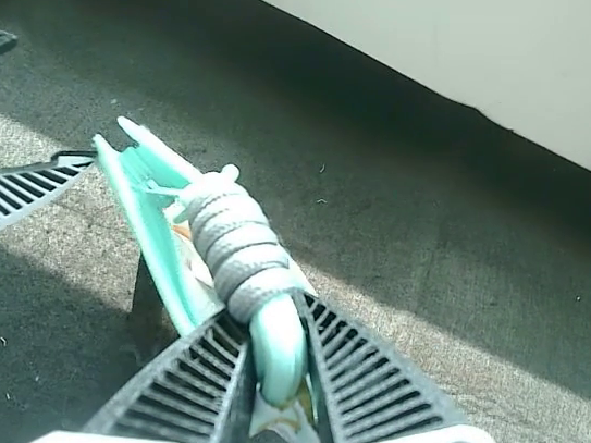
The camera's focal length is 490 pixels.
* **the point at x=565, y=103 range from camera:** 44.0cm
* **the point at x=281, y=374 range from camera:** 11.3cm
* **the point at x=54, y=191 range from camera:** 17.8cm
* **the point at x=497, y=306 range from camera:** 40.4cm
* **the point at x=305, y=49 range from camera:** 50.2cm
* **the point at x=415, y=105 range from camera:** 49.5cm
